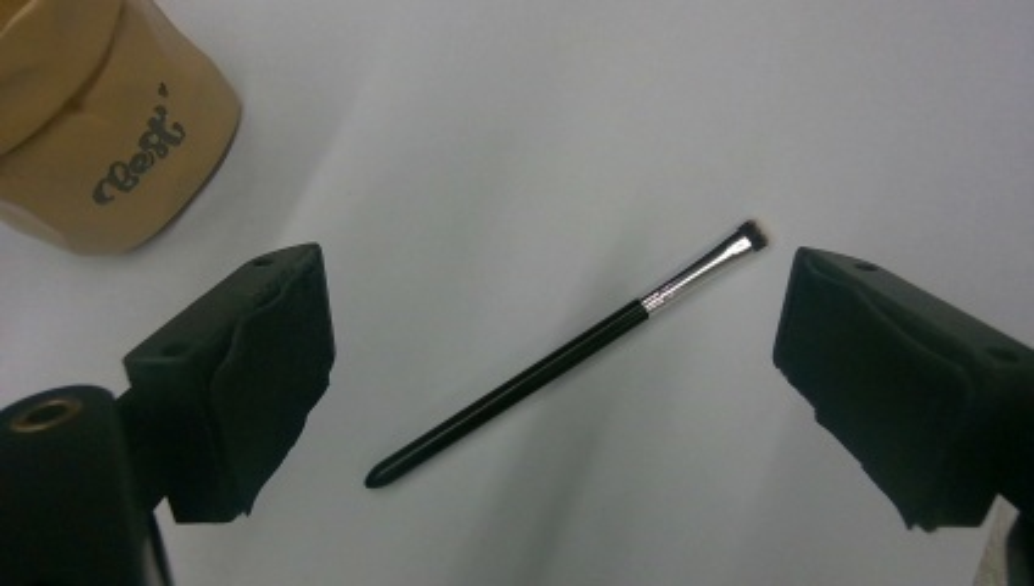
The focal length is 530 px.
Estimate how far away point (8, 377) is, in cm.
18.1
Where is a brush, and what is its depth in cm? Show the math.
Position in the image: (574, 355)
Opposite edges: (367, 488), (759, 231)
Size in pixels = sqrt((759 - 367)^2 + (488 - 231)^2) = 469 px
True size ≈ 15.2 cm
Distance from the camera = focal length * true size / size in pixels = 530 * 15.2 / 469 = 17.2 cm
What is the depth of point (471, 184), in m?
0.186
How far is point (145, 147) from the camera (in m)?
0.155
